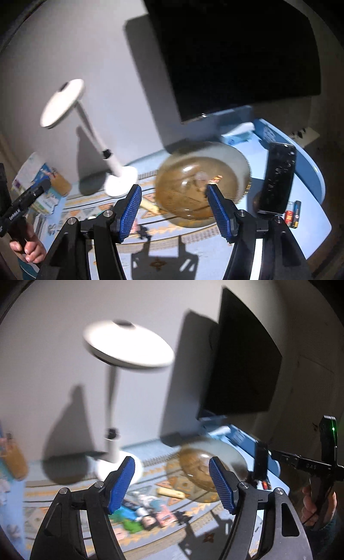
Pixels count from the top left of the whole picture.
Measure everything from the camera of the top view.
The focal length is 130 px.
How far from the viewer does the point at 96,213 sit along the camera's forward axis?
41.5 cm

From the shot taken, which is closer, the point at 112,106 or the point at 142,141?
the point at 112,106

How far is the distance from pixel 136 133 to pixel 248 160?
0.44 metres

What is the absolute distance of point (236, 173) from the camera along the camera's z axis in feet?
1.27

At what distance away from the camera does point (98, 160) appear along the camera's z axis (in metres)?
0.55

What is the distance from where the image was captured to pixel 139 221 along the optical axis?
1.173 feet

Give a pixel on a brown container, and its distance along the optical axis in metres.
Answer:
[60,182], 0.515 metres

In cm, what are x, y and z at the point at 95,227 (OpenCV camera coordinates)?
(-4.7, 4.5, 6.1)

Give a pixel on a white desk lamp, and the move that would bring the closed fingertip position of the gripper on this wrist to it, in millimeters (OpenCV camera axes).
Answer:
(119, 180), offset (-215, 77, 370)

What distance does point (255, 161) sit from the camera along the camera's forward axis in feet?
1.34

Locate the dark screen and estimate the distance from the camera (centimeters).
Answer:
(236, 53), 27.6 centimeters

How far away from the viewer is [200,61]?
0.29 meters

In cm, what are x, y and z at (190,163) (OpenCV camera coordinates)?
(6.1, 3.9, 46.2)

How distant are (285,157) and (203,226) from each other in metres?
0.26

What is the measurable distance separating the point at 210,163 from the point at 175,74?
306 mm

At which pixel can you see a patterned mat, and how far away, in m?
[172,234], 0.305 m

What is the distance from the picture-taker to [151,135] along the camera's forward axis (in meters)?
0.53

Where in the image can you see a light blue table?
[309, 218]

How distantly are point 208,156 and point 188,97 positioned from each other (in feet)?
0.70

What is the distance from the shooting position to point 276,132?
369 millimetres

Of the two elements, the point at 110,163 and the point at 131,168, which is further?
the point at 131,168

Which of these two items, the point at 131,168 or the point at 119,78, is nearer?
the point at 119,78

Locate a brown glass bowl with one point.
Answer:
(193,194)
